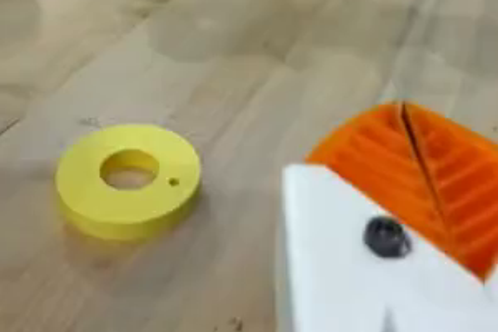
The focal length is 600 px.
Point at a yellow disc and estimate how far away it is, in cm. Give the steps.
Location: (117, 214)
Edge pixels: (57, 182), (198, 182)
Apparent size = 198 - 57 = 141 px
Actual size ~ 8.4 cm
Depth = focal length * actual size / apparent size = 600 * 8.4 / 141 = 35.7 cm
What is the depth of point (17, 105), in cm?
44.2
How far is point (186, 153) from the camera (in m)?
0.39
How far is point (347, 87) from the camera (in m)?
0.49
